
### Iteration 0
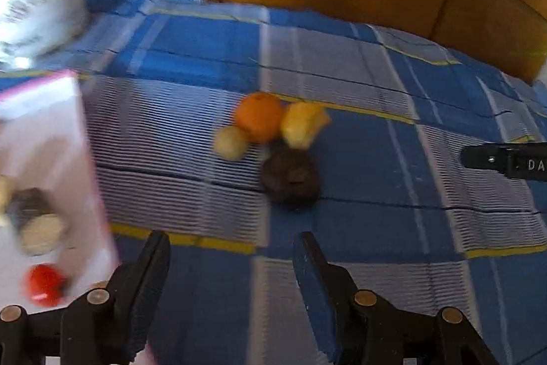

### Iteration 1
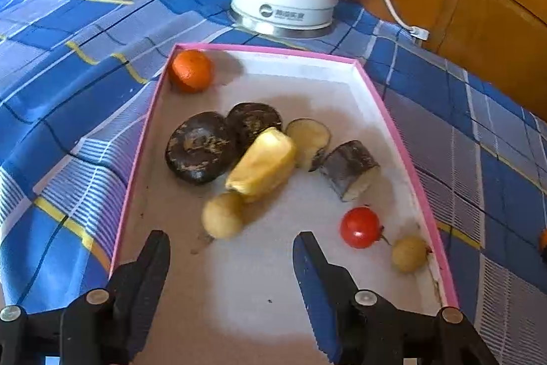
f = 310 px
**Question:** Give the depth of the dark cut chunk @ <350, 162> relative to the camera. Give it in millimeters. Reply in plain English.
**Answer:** It's 185 mm away.

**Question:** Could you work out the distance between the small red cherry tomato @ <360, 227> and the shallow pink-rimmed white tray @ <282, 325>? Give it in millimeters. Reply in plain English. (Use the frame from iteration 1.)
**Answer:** 73 mm or so.

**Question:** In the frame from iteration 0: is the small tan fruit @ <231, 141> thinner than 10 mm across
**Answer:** no

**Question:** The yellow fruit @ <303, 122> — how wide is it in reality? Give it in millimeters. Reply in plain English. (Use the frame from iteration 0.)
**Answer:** I'd estimate 30 mm.

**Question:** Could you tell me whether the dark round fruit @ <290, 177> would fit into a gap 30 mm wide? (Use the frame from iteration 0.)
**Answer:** no

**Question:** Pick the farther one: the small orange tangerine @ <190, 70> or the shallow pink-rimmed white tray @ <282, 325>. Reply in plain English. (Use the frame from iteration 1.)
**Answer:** The farther one is the small orange tangerine.

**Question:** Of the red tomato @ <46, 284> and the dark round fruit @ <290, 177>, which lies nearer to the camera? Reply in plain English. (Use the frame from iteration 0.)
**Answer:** I'd say the red tomato.

